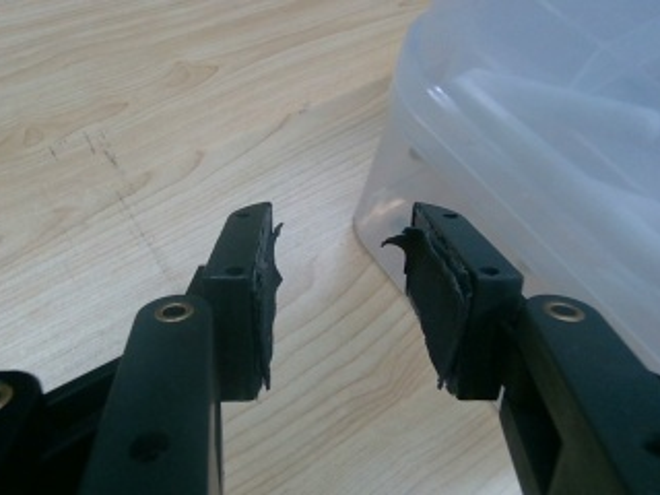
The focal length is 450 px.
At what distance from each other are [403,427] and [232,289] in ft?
0.528

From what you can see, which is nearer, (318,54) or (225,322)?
(225,322)

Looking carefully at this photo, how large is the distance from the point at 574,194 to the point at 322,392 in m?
0.136

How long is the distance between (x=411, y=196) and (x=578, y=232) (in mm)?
76

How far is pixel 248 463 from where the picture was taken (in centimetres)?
19.2

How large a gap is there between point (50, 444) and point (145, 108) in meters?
0.259

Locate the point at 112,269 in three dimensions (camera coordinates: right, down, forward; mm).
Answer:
(-112, 11, 224)

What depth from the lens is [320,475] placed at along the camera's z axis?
195 mm

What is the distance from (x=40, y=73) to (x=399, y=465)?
1.025 ft

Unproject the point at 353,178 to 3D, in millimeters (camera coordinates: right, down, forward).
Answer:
(14, -43, 278)

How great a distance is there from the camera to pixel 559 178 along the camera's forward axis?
148mm

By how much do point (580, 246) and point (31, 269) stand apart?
0.240m

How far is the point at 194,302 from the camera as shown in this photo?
76 mm

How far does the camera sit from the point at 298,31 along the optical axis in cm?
33.7

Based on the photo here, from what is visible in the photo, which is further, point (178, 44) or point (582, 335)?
point (178, 44)

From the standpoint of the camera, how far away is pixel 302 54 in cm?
32.5

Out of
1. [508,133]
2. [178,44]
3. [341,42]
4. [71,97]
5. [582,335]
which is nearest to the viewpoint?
[582,335]

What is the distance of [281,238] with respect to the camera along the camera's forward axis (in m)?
0.249

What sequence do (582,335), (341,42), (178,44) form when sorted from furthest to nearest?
(341,42) > (178,44) > (582,335)

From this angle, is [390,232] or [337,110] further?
[337,110]

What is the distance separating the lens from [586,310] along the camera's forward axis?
0.075 m

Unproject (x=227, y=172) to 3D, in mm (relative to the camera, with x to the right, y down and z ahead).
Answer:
(-61, -45, 265)

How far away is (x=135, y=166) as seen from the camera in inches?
10.10
